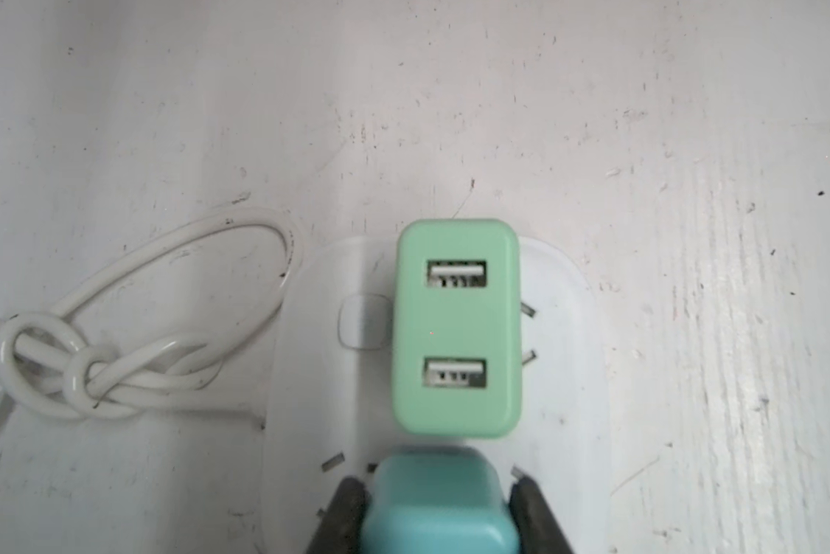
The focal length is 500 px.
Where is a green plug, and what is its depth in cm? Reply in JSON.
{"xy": [456, 328], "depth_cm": 9.9}
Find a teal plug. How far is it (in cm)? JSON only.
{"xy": [436, 549], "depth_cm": 7.6}
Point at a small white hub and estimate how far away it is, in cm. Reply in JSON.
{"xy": [567, 336], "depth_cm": 13.9}
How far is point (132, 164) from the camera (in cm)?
21.6
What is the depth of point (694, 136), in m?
0.175
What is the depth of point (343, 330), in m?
0.147
